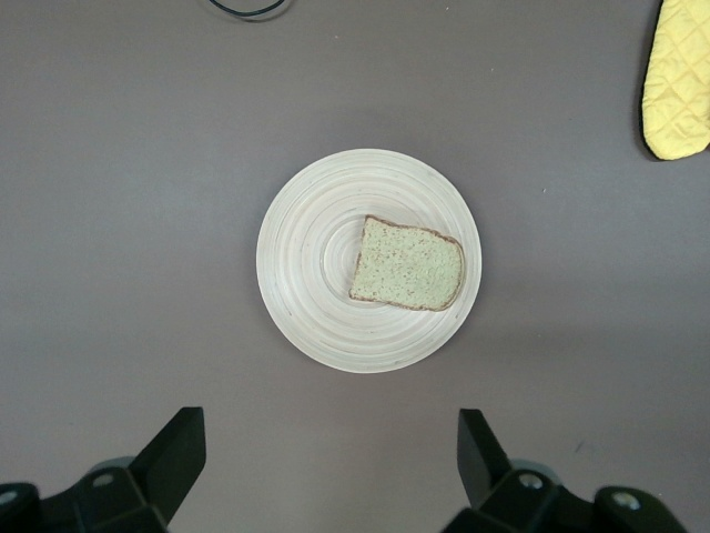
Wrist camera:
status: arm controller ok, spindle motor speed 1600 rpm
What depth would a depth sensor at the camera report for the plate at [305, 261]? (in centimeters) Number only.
60.7
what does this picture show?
A top-down view of a slice of bread on a round plate, with a robot gripper's black fingers at the bottom edge.
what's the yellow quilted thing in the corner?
It looks like an oven mitt or pot holder, only partly in view.
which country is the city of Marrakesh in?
Morocco
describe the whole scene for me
A slice of bread sits on a round, whitish plate with a swirled pattern, on a plain grey surface. A yellow quilted item is partly in view at the top right, and a bit of dark cable shows at the top edge. Two black gripper fingers reach in from the bottom corners.
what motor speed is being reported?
The reported motor speed is 1600 rpm.
